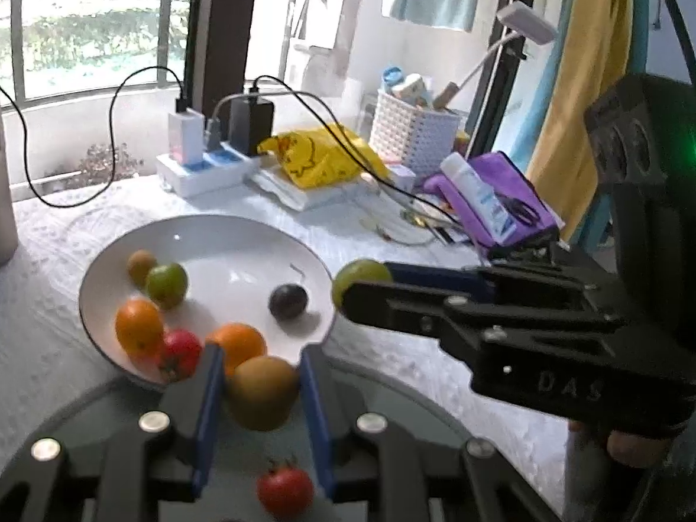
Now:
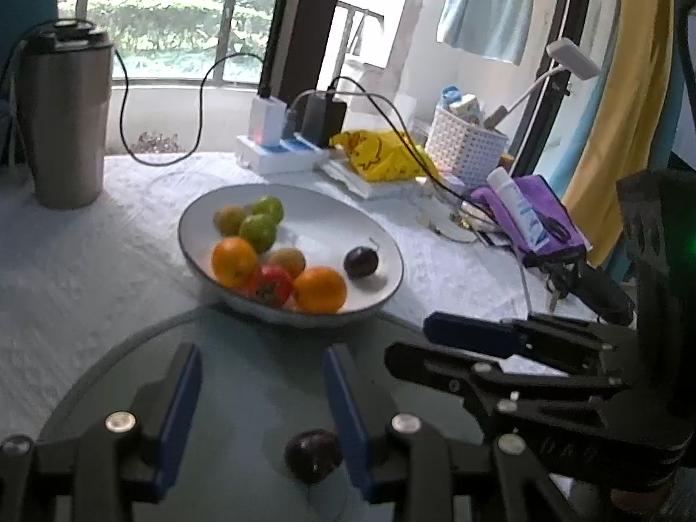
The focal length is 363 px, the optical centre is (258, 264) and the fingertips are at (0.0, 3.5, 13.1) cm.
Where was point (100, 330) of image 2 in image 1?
[17, 415]
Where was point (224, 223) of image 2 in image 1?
[133, 275]
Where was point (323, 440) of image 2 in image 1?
out of view
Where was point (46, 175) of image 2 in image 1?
out of view
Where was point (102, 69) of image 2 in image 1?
out of view
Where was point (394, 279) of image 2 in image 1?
[328, 316]
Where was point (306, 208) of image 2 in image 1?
[228, 238]
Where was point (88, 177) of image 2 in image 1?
out of view
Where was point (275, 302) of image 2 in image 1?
[179, 377]
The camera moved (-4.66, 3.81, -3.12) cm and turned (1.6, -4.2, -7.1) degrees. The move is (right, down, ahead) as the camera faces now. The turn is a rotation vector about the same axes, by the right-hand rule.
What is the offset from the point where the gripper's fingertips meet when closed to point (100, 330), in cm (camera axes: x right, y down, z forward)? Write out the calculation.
Same point in image 1: (17, 415)
Lens distortion: too large to triangulate
Depth: about 21.2 cm
Right of the camera: about -10.0 cm
Down from the camera: about 4.2 cm
From the fingertips = (right, down, depth) - fingertips = (-10.0, 4.2, 21.2) - (0.0, 3.5, 13.1) = (-10.0, 0.7, 8.1) cm
Is that point where the fingertips would close? no
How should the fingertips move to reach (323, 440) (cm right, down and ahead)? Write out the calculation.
Same point in image 1: out of view, so can't triangulate
Depth: about 15.5 cm
Right of the camera: about 3.1 cm
Down from the camera: about 8.3 cm
From the fingertips = (right, down, depth) - fingertips = (3.1, 8.3, 15.5) - (0.0, 3.5, 13.1) = (3.1, 4.8, 2.4) cm
Is that point where the fingertips would close? no
